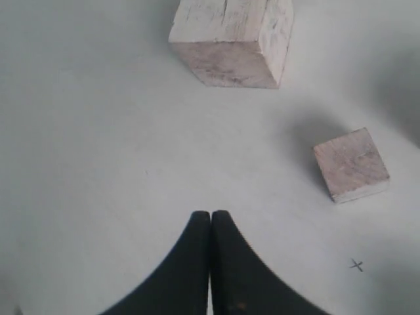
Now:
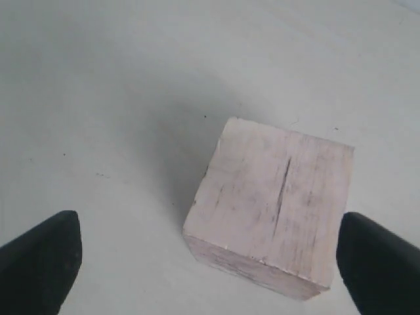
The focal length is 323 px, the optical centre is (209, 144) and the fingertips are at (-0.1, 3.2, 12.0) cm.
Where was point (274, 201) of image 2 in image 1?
[222, 4]
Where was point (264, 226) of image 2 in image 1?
[216, 21]
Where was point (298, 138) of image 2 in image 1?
out of view
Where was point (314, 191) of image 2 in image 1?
out of view
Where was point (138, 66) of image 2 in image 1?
out of view
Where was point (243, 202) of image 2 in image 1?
[203, 12]
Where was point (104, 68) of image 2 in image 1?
out of view
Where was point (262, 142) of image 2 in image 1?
out of view
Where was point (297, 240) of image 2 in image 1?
[236, 21]
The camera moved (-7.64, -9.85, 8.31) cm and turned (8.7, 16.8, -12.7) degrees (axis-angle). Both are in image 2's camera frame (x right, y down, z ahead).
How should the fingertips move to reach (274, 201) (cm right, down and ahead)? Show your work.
Same point in image 1: (222, 4)
Lens distortion: small
Corrected for the turn = (222, 4) rotated by (-8.7, -16.8, 12.7) degrees = (153, 53)
Shift in y = 53 - 201 = -148 px
Pixels from centre = 53 - 144 = -91 px
Depth = (focal length · move down - pixels from centre · move ahead) / shift = (323 · (-9.85) - (-91) · 8.31) / (-148) = (-3181.55 - (-756.21)) / (-148) = -2425.34 / (-148) = 16.4 cm
Right of the camera = (x - centre x) · depth / focal length = (274 - 209) · 16.4 / 323 = 3.3 cm
Down from the camera = (y - centre y) · depth / focal length = (201 - 144) · 16.4 / 323 = 2.9 cm
From the fingertips = (right, down, depth) - fingertips = (3.3, 2.9, 16.4) - (-0.1, 3.2, 12.0) = (3.4, -0.3, 4.4) cm
Is that point where the fingertips would close? no
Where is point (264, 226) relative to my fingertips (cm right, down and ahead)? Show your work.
Same point in image 1: (216, 21)
Lens distortion: small
Corrected for the turn = (216, 21) rotated by (-8.7, -16.8, 12.7) degrees = (143, 66)
Shift in y = 66 - 226 = -160 px
Pixels from centre = 66 - 144 = -78 px
Depth = (focal length · move down - pixels from centre · move ahead) / shift = (323 · (-9.85) - (-78) · 8.31) / (-160) = (-3181.55 - (-648.18)) / (-160) = -2533.37 / (-160) = 15.8 cm
Right of the camera = (x - centre x) · depth / focal length = (264 - 209) · 15.8 / 323 = 2.7 cm
Down from the camera = (y - centre y) · depth / focal length = (226 - 144) · 15.8 / 323 = 4.0 cm
From the fingertips = (right, down, depth) - fingertips = (2.7, 4.0, 15.8) - (-0.1, 3.2, 12.0) = (2.8, 0.8, 3.8) cm
Is that point where the fingertips would close? no
